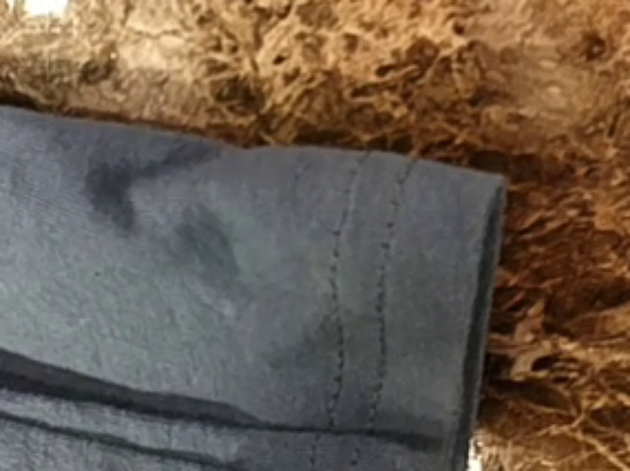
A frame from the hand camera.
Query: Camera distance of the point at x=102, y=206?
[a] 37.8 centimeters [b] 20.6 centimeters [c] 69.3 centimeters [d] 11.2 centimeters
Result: [d]
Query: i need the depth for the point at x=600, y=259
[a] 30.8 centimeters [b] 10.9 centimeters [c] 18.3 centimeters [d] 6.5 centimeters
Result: [b]
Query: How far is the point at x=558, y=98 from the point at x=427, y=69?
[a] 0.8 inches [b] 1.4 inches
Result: [a]
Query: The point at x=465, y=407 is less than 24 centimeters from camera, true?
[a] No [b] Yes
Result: [b]
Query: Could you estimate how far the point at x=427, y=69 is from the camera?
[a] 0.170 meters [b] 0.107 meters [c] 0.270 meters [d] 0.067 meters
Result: [b]
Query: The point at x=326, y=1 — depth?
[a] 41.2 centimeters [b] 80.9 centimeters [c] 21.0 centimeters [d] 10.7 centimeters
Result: [d]
